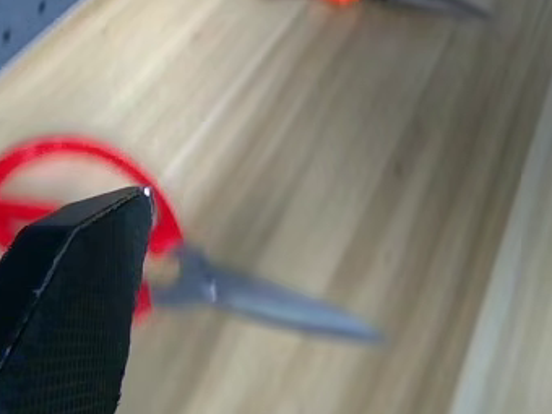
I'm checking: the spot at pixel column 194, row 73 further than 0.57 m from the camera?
No

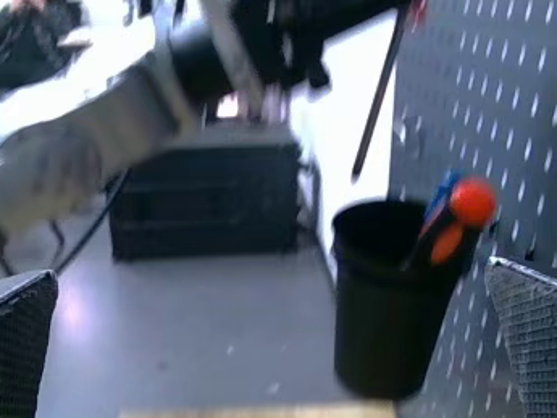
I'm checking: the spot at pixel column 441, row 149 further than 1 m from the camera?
No

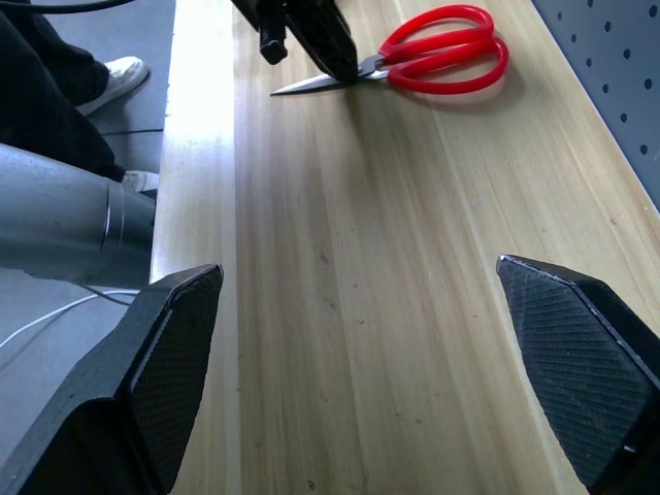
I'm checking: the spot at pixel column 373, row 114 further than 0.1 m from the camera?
Yes

